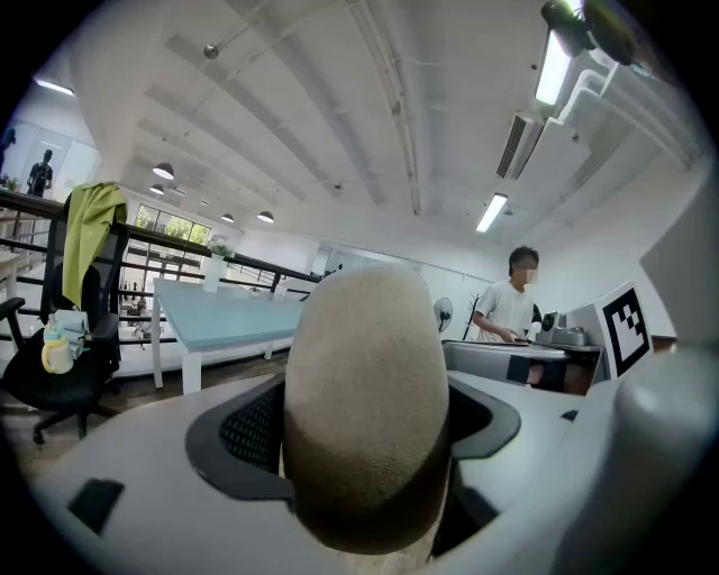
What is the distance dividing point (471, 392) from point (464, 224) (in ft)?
15.523

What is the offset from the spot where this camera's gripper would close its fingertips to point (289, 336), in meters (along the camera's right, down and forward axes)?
(-0.363, 0.184, 0.695)

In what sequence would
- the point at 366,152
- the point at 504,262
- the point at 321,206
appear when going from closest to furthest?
1. the point at 366,152
2. the point at 504,262
3. the point at 321,206

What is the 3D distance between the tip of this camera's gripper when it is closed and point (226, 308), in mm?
913

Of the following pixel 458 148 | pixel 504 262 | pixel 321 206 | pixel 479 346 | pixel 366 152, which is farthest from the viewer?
pixel 321 206

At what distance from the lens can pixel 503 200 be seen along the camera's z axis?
177.7 centimetres

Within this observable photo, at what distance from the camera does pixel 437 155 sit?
2214 millimetres

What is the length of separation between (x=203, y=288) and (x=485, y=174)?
3.803 metres

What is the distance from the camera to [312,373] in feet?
0.259

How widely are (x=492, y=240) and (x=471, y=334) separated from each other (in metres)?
2.328

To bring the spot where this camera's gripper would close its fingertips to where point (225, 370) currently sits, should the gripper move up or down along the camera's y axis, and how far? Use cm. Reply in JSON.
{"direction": "down", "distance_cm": 69.6}

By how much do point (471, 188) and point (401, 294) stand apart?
3.761m

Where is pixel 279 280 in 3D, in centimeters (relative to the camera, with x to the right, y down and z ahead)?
(-88.1, -10.2, 175.3)

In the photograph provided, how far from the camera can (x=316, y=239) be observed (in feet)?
16.601

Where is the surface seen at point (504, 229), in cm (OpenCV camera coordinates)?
(323.1, -133.5, 298.2)

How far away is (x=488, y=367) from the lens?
10.3 centimetres

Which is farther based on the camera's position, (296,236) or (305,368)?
(296,236)

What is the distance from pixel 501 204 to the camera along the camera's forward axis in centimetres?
187.7

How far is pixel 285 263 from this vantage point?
5.265m

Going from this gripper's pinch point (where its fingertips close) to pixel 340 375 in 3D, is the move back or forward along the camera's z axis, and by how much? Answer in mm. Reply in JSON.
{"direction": "back", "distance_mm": 35}

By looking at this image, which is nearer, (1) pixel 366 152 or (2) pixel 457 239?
(1) pixel 366 152

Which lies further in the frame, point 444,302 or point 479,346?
point 444,302

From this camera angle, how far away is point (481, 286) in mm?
3468

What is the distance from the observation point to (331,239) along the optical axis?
189.45 inches

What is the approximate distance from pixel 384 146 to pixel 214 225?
20.473 feet

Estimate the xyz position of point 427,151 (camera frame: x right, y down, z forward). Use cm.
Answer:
(106.4, -218.1, 212.4)

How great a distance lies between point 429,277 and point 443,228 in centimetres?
131.1
